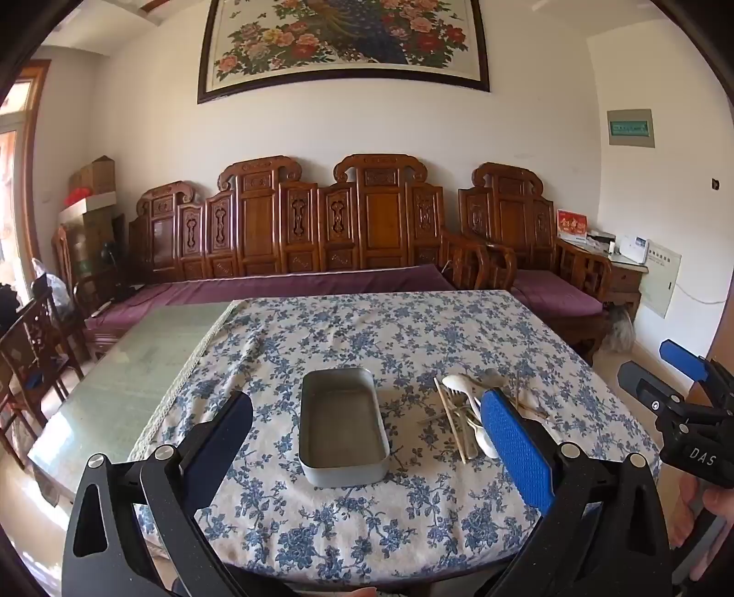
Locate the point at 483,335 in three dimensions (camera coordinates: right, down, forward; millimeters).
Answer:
(307, 61, 695)

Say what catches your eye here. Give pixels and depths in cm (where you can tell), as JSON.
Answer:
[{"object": "blue floral tablecloth", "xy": [367, 340], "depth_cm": 69.3}, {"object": "empty grey metal tray", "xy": [342, 429], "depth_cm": 43.9}, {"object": "glass-topped table", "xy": [133, 363]}]

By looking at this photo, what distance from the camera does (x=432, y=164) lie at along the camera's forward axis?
4.772ft

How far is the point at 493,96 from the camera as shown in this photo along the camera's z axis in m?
1.248

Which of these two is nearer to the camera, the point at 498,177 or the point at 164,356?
the point at 164,356

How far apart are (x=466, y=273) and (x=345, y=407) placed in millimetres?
919

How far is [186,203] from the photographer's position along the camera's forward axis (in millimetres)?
1415

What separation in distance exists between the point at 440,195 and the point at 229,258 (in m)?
1.283

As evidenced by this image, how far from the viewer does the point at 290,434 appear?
0.427 metres

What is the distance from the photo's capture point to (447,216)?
1574mm

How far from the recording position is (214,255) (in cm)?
149.9

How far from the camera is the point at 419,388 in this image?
53.0 cm

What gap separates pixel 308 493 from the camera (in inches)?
12.89

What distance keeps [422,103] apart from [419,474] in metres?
1.745

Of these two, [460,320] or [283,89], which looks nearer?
[460,320]

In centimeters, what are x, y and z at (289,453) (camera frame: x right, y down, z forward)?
(-12.0, 22.1, 39.1)

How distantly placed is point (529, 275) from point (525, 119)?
1.063m

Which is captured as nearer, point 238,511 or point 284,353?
point 238,511
